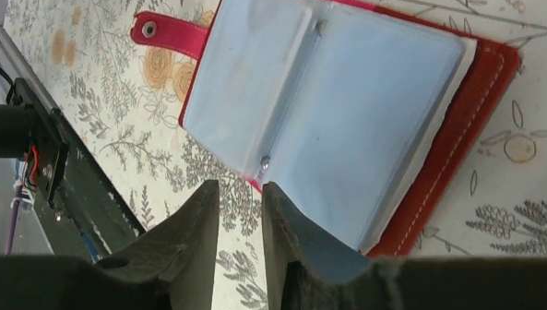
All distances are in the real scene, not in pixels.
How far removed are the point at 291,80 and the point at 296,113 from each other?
0.016 m

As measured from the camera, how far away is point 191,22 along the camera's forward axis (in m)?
0.246

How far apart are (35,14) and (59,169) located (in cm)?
23.1

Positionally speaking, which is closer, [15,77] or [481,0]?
[481,0]

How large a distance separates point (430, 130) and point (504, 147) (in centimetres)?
2.4

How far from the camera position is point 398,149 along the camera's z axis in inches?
5.94

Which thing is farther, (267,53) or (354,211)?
(267,53)

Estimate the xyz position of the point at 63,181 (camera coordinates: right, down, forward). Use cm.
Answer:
(-22.0, 2.8, 40.0)

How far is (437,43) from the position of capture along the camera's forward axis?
0.141 metres

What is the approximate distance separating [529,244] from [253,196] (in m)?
0.126

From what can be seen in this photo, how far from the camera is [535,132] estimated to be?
5.33 inches

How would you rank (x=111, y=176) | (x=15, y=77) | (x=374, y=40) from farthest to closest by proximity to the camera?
(x=15, y=77), (x=111, y=176), (x=374, y=40)

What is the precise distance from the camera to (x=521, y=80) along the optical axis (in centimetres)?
13.8

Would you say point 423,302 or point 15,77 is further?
point 15,77

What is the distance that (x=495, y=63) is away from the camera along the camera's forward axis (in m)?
0.137

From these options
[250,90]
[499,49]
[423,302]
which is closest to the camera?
[423,302]

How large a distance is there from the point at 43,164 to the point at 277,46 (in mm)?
342

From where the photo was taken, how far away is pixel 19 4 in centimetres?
53.1

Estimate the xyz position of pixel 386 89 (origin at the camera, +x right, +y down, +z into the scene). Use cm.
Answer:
(4.2, -2.5, 15.4)

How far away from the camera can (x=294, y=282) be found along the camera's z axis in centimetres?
6.6

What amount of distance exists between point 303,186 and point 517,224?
0.265ft

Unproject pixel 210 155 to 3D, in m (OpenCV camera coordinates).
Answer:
(-0.039, 0.000, 0.244)

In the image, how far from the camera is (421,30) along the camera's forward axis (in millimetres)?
146
